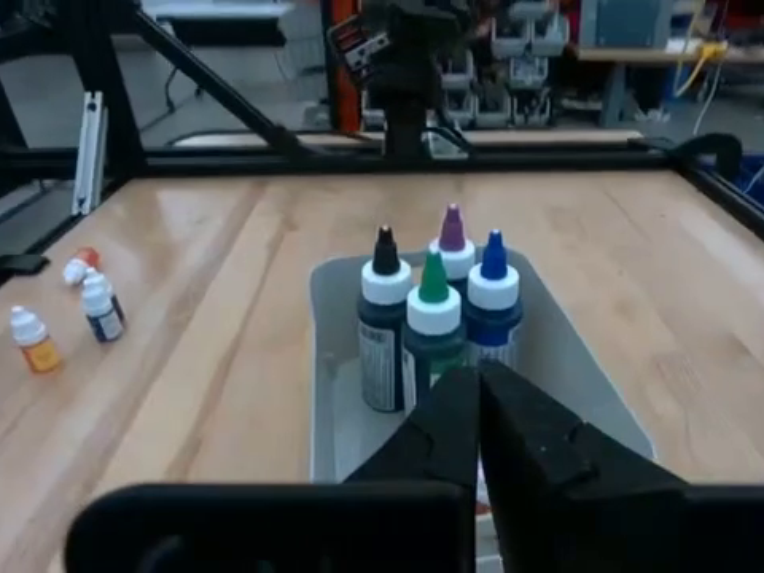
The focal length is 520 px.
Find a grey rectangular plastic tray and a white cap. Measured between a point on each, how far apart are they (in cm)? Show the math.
Grey rectangular plastic tray: at (350, 428), depth ≈ 31.0 cm
White cap: at (26, 323), depth ≈ 33.3 cm
Gap in the image plane ≈ 22.5 cm
Depth gap = 33.3 − 31.0 = 2.3 cm
Total distance = √(gap in the image plane² + depth gap²) = √(22.5² + 2.3²) = 22.6 cm
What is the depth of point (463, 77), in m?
2.08
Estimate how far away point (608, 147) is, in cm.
71.4
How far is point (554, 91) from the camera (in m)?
2.16
